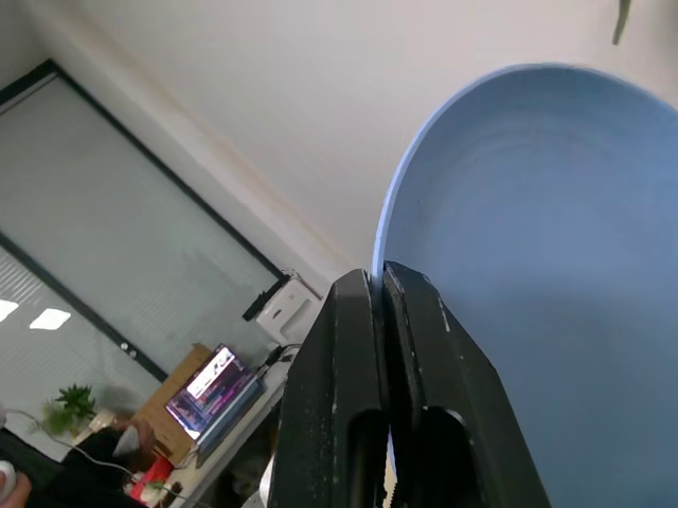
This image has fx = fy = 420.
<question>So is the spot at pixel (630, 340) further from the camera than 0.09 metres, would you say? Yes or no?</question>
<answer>Yes.</answer>
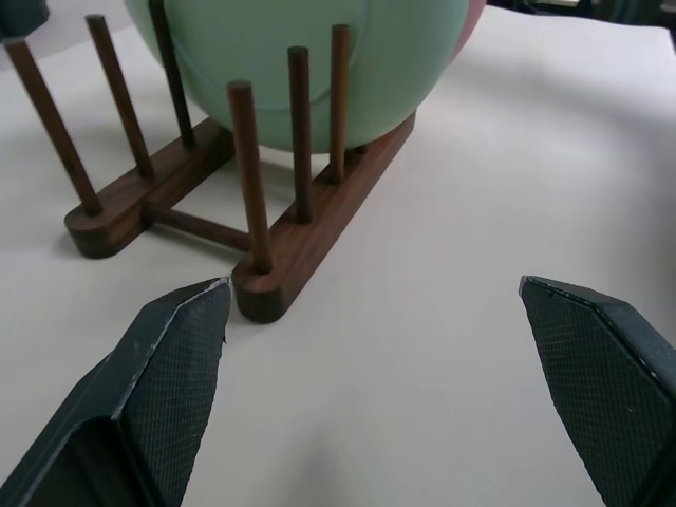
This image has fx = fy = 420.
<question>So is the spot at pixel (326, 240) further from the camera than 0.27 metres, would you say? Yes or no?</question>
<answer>No.</answer>
